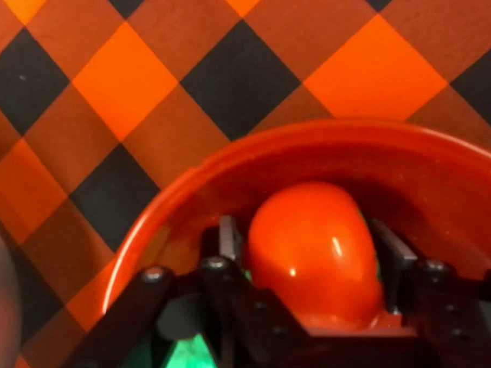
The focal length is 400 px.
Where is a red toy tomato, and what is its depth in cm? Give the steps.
Position in the image: (313, 262)
Edges: (251, 273), (373, 247)
Apparent size = sqrt((373 - 251)^2 + (273 - 247)^2) = 125 px
True size ≈ 4.3 cm
Depth = focal length * true size / apparent size = 400 * 4.3 / 125 = 13.8 cm
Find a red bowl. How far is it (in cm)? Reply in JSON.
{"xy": [421, 197], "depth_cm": 14.8}
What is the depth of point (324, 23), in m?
0.165
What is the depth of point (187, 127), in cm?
18.3
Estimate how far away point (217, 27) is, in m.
0.176
